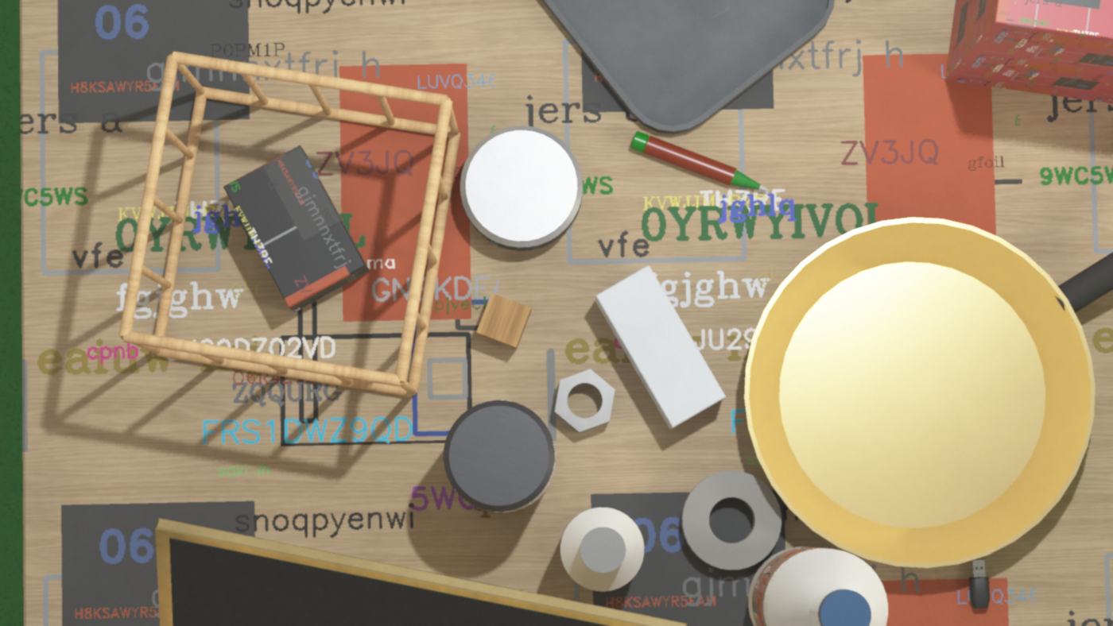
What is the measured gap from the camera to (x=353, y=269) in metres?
1.944

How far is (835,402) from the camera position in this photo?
1977 mm

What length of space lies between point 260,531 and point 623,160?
1.195ft

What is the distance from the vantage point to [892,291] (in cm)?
198.3

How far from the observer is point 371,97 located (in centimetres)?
199.8

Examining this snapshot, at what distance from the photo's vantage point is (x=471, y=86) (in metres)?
1.999

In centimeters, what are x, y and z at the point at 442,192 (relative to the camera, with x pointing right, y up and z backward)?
(-7.8, 8.2, -193.9)

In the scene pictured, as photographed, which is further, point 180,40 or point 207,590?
point 180,40

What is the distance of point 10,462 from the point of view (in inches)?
102.95

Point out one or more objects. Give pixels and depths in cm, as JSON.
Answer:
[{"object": "pan", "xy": [922, 391], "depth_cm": 197.8}, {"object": "block", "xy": [659, 347], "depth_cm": 194.1}]

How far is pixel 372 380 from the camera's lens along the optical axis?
1.826 metres

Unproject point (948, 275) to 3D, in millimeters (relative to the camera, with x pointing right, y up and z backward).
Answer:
(275, 26, -1984)

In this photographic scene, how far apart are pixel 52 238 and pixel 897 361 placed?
23.58 inches

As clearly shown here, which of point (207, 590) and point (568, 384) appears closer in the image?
point (207, 590)

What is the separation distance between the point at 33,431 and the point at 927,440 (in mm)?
624

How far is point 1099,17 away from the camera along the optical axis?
1768 millimetres

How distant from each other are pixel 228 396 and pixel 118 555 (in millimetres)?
134
